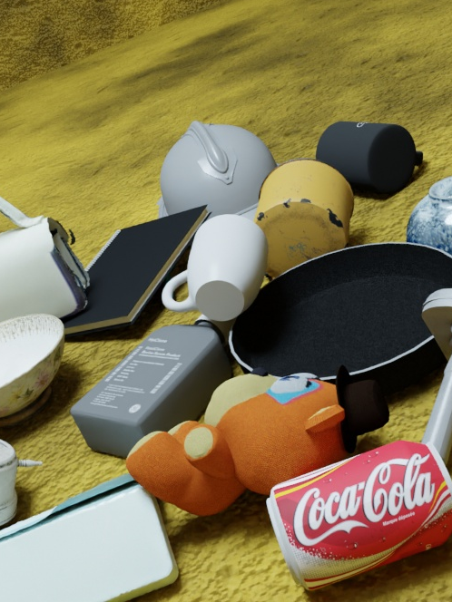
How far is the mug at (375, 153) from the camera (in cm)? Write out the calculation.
Edge pixels: (315, 157), (422, 157)
Physical span ≈ 12.6 cm
Span in the image = 422 - 315 = 107 px
Focal length ≈ 830 px
Depth = focal length × physical span / span in the image = 830 × 12.6 / 107 = 97.7 cm
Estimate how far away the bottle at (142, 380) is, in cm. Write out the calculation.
Edge pixels: (95, 451), (225, 330)
Physical span ≈ 15.7 cm
Span in the image = √((225 - 95)² + (451 - 330)²) = 178 px
Depth = focal length × physical span / span in the image = 830 × 15.7 / 178 = 73.2 cm
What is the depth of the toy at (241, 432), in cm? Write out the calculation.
Edge pixels: (143, 487), (375, 381)
Physical span ≈ 17.5 cm
Span in the image = √((375 - 143)² + (487 - 381)²) = 255 px
Depth = focal length × physical span / span in the image = 830 × 17.5 / 255 = 57.0 cm
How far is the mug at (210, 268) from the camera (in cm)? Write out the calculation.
Edge pixels: (240, 215), (183, 312)
Physical span ≈ 10.2 cm
Span in the image = √((240 - 183)² + (312 - 215)²) = 113 px
Depth = focal length × physical span / span in the image = 830 × 10.2 / 113 = 74.9 cm
